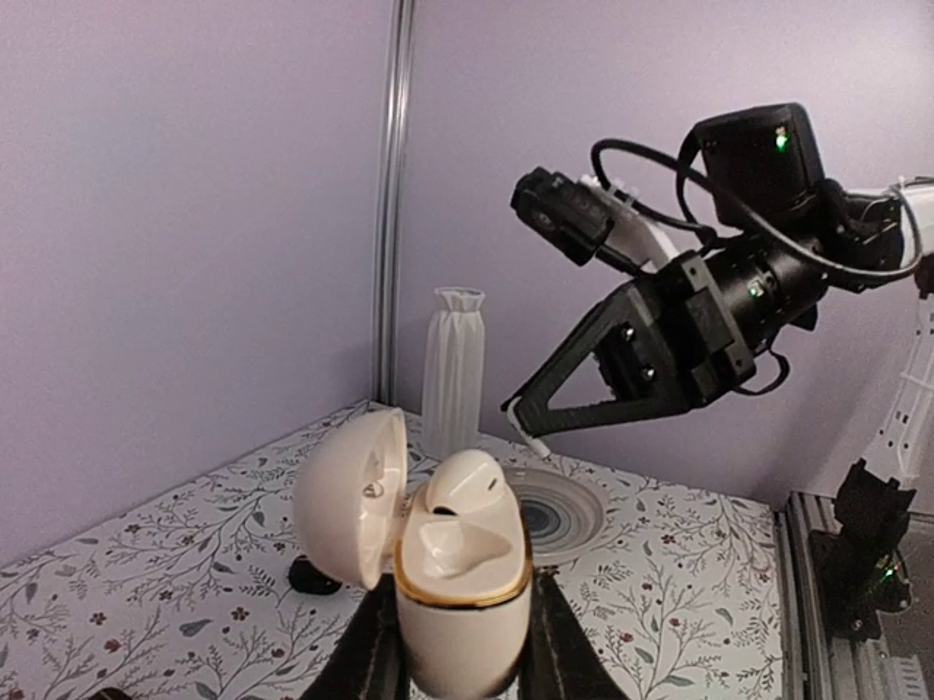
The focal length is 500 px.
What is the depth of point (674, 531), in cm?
54.8
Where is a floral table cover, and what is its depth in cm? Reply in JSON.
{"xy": [170, 601], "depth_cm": 37.1}
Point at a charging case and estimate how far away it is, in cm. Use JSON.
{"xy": [458, 553], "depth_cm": 7.8}
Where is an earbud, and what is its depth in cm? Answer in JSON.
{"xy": [469, 481], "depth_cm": 8.9}
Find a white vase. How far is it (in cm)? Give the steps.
Position in the image: (453, 385)
Edges: (425, 371), (482, 375)
Span in pixels = sqrt((482 - 425)^2 + (375 - 371)^2) = 57 px
Real span: about 7.7 cm
Distance = focal length * real span / span in pixels = 500 * 7.7 / 57 = 67.5 cm
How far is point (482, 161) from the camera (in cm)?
75.8
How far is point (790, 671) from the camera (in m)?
0.316
